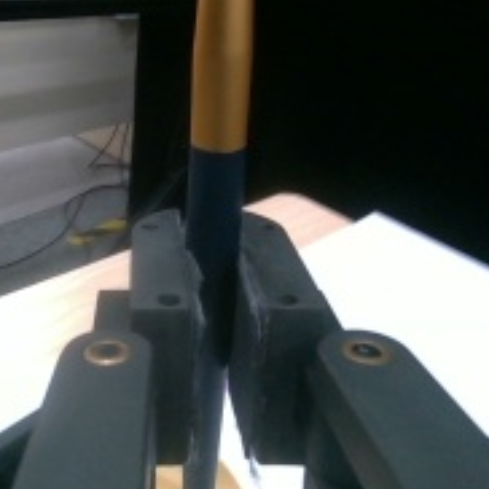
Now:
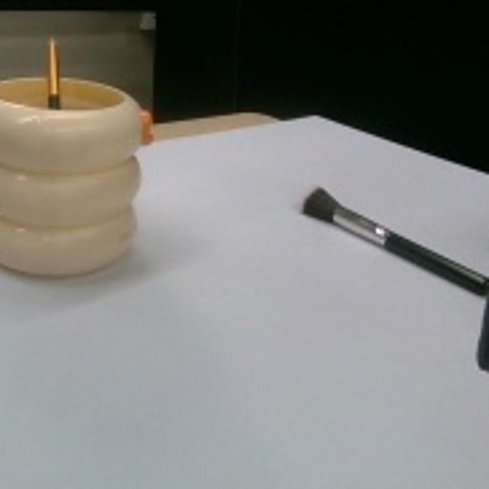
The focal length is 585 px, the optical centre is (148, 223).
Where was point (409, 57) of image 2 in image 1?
[432, 78]
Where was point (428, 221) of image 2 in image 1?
out of view
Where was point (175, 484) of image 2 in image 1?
out of view
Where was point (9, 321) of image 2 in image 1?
out of view
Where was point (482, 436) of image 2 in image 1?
out of view
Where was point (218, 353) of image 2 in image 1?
out of view
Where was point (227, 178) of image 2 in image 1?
hidden
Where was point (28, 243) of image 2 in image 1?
out of view
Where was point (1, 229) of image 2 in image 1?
out of view
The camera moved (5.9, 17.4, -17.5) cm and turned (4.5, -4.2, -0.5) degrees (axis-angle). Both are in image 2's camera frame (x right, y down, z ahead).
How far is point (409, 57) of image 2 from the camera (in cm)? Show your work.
Same point in image 1: (432, 78)
Lens distortion: small
Without the rotation = (432, 78) rotated by (-4.5, 4.2, 0.5) degrees = (483, 124)
Shift in x = 483 - 409 = 74 px
Pixels from centre = 483 - 148 = 335 px
Depth = (focal length × move right - pixels from centre × move ahead) / shift = (585 × 5.9 - 335 × (-17.5)) / 74 = (3451.5 - (-5862.5)) / 74 = 9314 / 74 = 125.9 cm
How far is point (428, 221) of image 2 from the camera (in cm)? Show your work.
Same point in image 1: out of view, so can't triangulate
Depth ≈ 46.6 cm
